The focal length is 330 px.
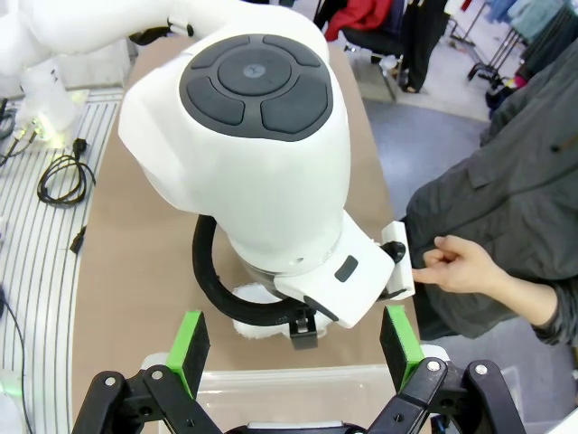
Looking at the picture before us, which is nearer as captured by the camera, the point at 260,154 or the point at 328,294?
the point at 260,154

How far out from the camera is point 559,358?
144.1cm

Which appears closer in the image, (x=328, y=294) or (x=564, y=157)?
(x=328, y=294)

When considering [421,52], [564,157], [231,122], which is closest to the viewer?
[231,122]

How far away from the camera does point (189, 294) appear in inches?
19.99

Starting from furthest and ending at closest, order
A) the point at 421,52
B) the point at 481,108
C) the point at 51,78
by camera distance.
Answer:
1. the point at 481,108
2. the point at 421,52
3. the point at 51,78

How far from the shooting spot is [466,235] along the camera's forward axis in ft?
1.992

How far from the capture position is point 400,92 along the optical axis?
2.309m

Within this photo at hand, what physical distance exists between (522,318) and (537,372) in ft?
1.171

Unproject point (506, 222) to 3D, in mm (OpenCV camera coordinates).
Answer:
(393, 0, 506)

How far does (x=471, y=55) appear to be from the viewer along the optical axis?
2.888m

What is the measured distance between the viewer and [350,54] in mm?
2426

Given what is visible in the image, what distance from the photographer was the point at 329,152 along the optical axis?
14.2 cm

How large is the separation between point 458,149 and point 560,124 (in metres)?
1.961

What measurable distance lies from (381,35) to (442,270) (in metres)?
2.080

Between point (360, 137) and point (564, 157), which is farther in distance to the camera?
point (360, 137)

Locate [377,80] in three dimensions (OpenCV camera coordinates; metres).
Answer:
(0.684, -1.102, 2.326)

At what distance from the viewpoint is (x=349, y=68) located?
33.92 inches

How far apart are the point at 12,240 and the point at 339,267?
807mm

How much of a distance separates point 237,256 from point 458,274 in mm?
352

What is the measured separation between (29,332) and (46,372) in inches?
3.85

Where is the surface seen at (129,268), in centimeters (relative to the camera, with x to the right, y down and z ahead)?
(-27.1, 7.6, 50.7)

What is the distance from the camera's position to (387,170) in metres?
1.899
